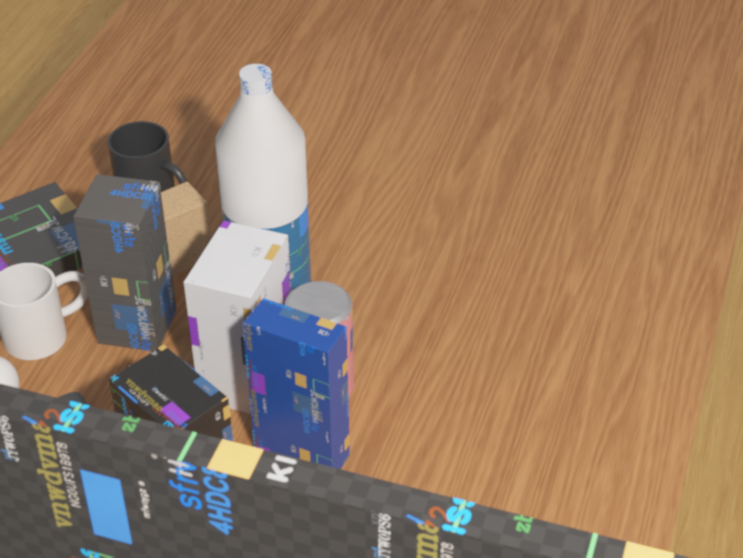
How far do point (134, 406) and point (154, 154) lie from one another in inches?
16.92

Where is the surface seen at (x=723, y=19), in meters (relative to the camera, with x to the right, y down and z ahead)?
(0.487, -0.359, 1.991)

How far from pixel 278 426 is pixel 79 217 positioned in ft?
0.934

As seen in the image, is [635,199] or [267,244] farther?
[635,199]

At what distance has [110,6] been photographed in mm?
3701

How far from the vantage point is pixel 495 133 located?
5.914 feet

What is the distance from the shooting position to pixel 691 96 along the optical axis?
6.099ft

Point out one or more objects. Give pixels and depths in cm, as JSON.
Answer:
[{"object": "mug", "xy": [38, 318], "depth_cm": 148.2}]

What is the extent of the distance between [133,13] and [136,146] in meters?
0.415

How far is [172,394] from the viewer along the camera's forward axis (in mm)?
1250

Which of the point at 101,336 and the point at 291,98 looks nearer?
the point at 101,336

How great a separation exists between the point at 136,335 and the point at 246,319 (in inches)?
9.81

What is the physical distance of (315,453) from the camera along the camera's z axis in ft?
4.511

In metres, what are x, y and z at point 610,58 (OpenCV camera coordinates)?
(0.320, -0.296, 1.924)

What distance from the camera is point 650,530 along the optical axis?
134.8cm

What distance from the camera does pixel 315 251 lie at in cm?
164.0

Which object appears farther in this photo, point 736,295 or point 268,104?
point 736,295

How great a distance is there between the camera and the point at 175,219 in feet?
5.127
